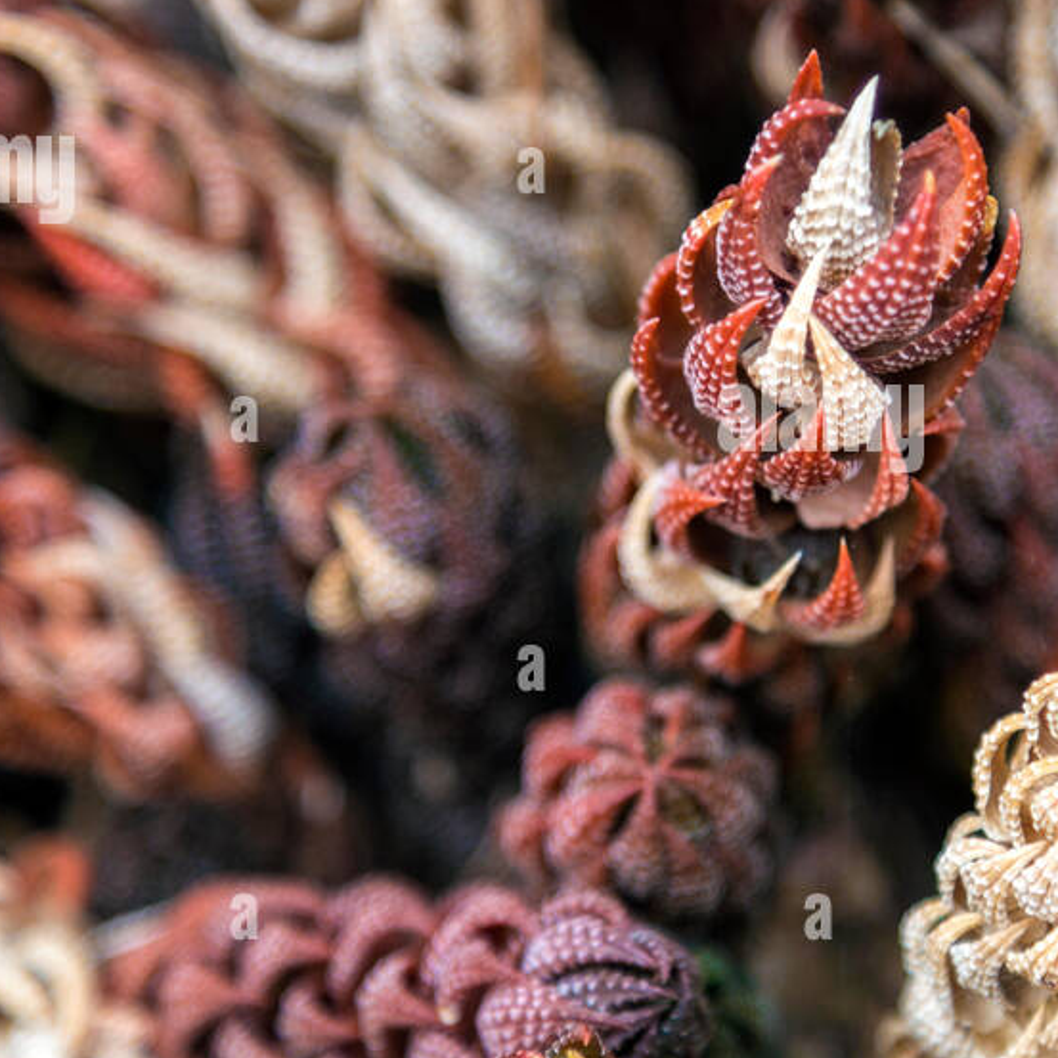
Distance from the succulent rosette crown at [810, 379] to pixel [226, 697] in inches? 3.8 in
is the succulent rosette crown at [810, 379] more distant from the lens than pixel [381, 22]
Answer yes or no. no
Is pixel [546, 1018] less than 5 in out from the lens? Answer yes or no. no
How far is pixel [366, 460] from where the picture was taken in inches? 11.6 in
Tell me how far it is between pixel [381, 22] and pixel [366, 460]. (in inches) 1.8 in
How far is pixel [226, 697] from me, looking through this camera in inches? 12.1 in
